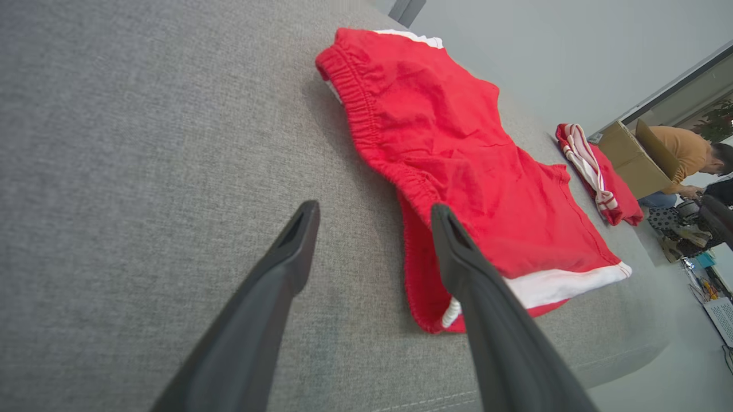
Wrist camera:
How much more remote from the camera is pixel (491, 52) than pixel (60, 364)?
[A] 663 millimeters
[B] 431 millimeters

[A] 663 millimeters

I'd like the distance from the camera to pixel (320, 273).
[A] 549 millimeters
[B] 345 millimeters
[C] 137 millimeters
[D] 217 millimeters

[C] 137 millimeters

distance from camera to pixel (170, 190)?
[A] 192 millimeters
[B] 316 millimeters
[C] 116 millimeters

[C] 116 millimeters

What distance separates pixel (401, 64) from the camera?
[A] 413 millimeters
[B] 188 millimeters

[B] 188 millimeters

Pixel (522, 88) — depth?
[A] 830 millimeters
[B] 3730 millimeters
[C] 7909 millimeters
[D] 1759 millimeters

[A] 830 millimeters

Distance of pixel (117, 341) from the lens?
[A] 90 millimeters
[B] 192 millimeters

[A] 90 millimeters

